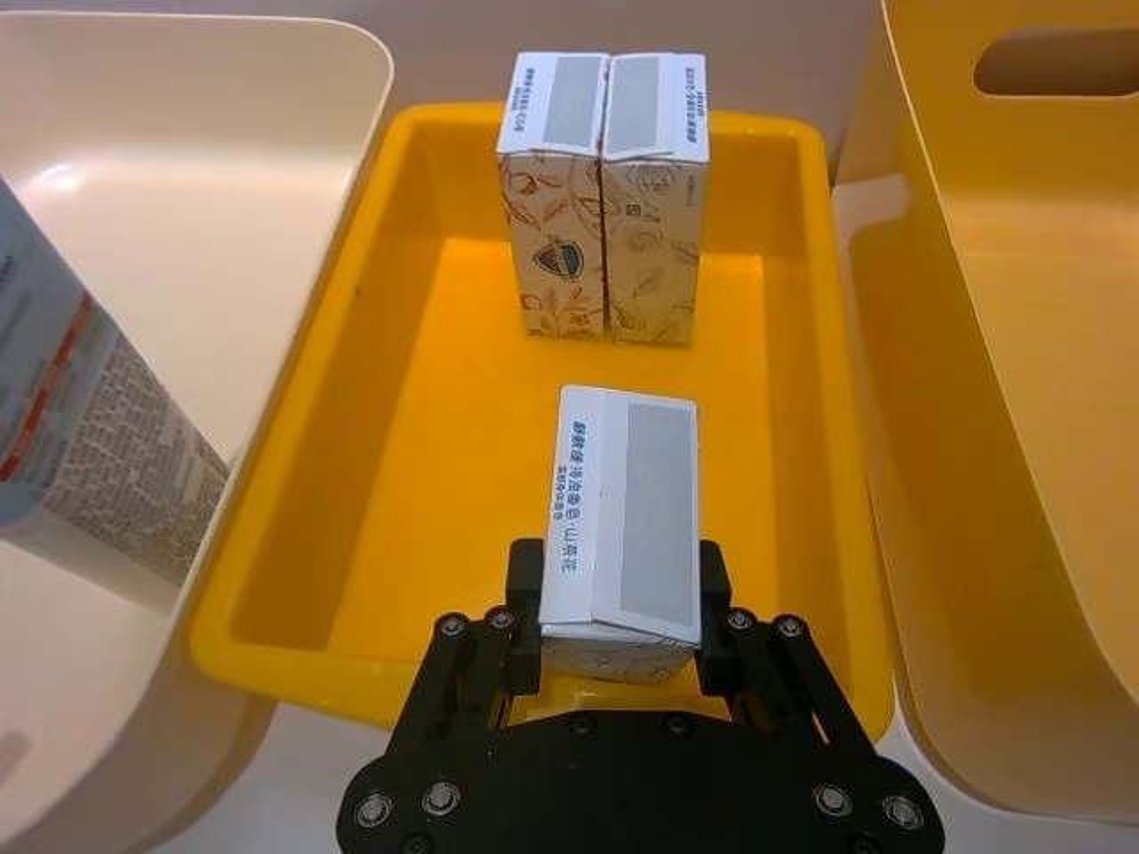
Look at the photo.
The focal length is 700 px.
Q: What is the real-world size of the white box @ (556, 105) at its longest? Roughly is fine. Don't use digits.
A: Four inches
Q: Verify: width of the white box @ (556, 105) > 0.81 inches? Write 1 for yes and 0 for no.
A: 1
Q: How far does the camera sit from the white box @ (556, 105)? Roughly is fine. Don't use digits.
A: Ten inches
Q: Find the depth of the small yellow bin @ (401, 454). Roughly is fine. Don't use digits.
A: Eleven inches
